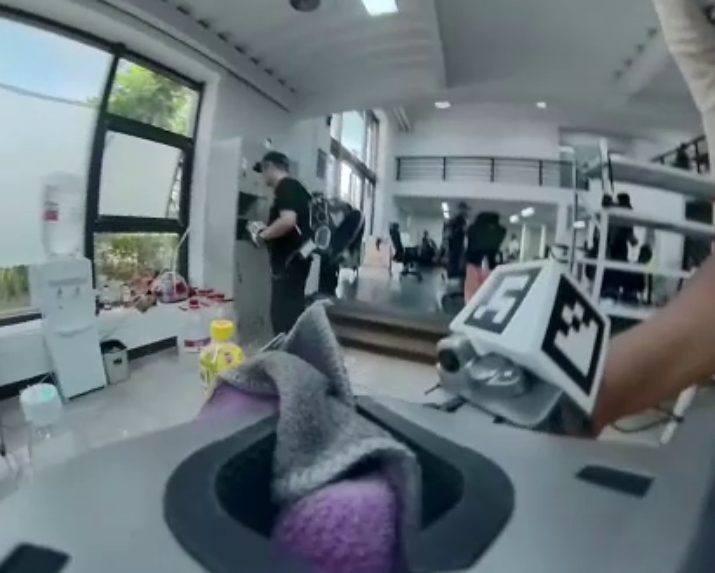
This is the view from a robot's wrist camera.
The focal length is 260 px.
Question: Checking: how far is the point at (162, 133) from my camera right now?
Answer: ~179.9 cm

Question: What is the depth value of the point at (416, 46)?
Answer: ~191.2 cm

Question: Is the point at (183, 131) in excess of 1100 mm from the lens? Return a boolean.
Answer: true

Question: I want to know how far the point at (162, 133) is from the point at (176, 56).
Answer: ~73.0 cm

